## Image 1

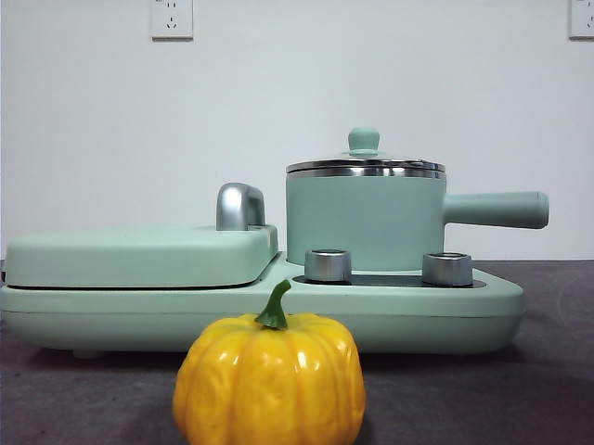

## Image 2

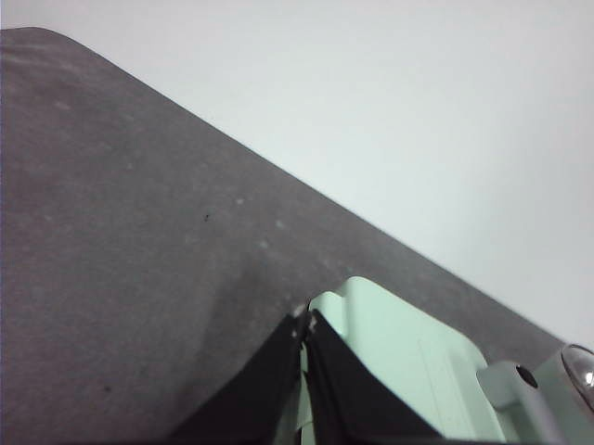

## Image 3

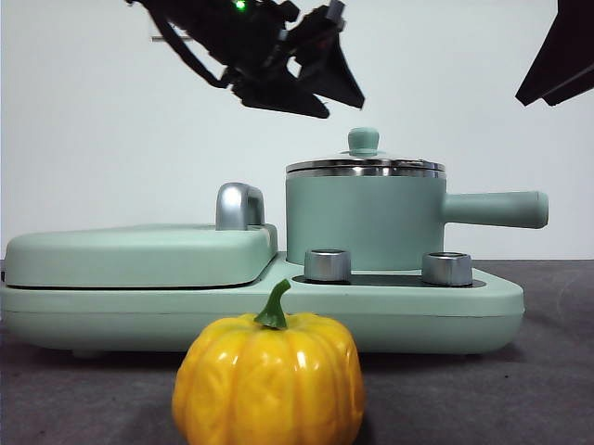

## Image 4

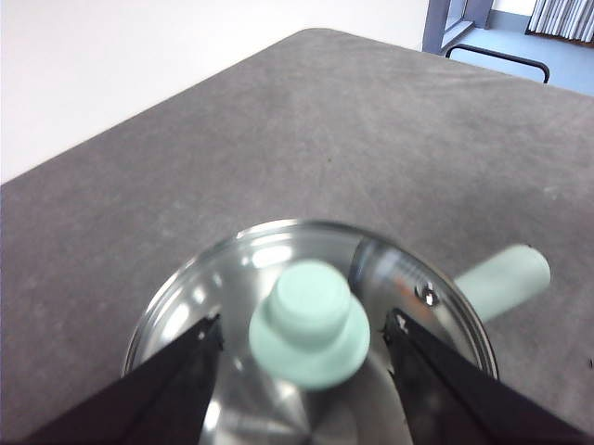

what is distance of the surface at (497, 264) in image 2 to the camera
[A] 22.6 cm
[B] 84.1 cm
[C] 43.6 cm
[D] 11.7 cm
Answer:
[B] 84.1 cm
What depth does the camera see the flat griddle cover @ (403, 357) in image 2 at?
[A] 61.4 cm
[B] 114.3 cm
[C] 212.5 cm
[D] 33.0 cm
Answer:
[D] 33.0 cm
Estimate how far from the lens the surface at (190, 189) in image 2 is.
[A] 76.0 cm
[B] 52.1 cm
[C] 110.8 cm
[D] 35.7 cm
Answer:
[B] 52.1 cm
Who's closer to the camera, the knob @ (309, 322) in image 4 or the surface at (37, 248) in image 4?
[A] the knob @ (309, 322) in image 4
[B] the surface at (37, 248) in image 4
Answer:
[A] the knob @ (309, 322) in image 4
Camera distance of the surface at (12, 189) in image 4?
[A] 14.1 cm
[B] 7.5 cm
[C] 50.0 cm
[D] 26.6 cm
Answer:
[C] 50.0 cm
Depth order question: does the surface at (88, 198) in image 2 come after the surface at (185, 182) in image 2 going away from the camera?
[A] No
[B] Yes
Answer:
[A] No
